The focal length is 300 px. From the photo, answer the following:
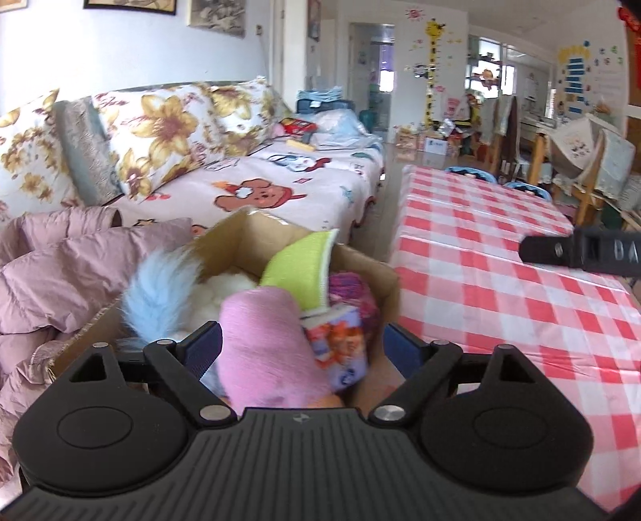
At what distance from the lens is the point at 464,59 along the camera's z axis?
3061 mm

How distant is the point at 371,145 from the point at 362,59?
11.263 ft

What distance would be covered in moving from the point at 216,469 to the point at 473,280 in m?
0.443

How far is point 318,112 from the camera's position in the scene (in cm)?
184.5

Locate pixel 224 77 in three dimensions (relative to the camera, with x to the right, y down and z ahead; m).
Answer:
(-0.480, -1.043, 1.496)

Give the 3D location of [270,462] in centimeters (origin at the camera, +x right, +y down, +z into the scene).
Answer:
(-0.6, 3.8, 4.5)

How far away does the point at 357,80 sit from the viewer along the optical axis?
160.71 inches

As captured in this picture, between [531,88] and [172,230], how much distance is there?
21.433 ft

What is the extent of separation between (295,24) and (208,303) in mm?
3172

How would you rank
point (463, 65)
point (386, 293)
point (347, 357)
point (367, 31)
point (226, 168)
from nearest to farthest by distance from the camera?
point (347, 357) < point (386, 293) < point (226, 168) < point (463, 65) < point (367, 31)

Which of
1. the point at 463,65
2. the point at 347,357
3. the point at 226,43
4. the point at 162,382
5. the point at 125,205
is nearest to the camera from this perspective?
the point at 162,382

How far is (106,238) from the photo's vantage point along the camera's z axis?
366 millimetres

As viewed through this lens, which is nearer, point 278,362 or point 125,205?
point 278,362

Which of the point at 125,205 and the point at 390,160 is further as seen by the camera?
the point at 390,160

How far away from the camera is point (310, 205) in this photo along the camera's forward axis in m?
0.820

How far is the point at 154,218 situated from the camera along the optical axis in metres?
0.721

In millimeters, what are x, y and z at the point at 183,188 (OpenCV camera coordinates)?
(-391, -209, 887)

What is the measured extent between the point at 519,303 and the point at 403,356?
0.356 m

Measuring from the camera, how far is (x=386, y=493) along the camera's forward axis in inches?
1.44

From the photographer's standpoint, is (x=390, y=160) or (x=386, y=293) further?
(x=390, y=160)

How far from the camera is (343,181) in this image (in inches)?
40.66

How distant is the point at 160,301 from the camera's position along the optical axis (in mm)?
200

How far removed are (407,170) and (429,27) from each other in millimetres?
3771
